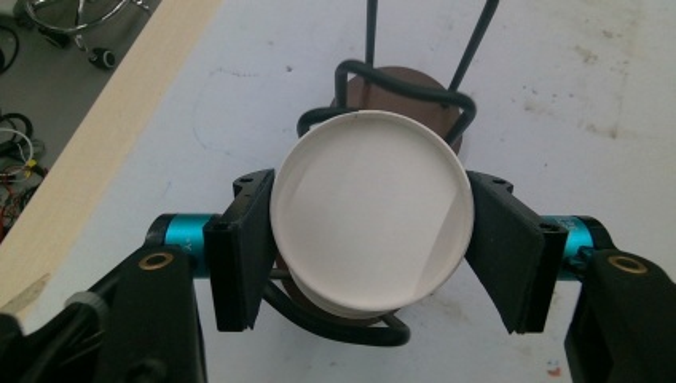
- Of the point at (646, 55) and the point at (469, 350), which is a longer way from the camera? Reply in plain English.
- It would be the point at (646, 55).
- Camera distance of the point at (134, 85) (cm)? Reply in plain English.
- Roughly 32.1 centimetres.
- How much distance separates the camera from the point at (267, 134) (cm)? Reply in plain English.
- Its depth is about 28.4 centimetres.
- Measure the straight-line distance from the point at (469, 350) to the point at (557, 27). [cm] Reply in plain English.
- Best guess: 28.7 centimetres.
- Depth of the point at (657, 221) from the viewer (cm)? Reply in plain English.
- Depth: 25.4 centimetres.
